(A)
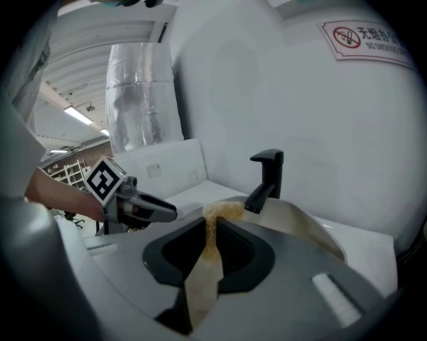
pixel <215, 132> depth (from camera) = 0.406 m
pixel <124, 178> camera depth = 0.139 m
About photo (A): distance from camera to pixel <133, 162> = 0.347 m
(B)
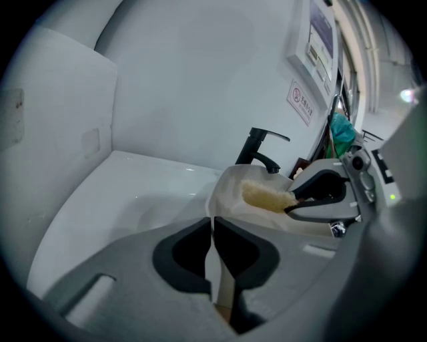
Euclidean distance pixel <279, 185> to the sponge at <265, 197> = 0.175 m
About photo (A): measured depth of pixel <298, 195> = 0.215 m
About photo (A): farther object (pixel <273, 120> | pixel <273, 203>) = pixel <273, 120>
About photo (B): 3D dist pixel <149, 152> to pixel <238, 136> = 0.288 m
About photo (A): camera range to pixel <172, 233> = 0.063 m
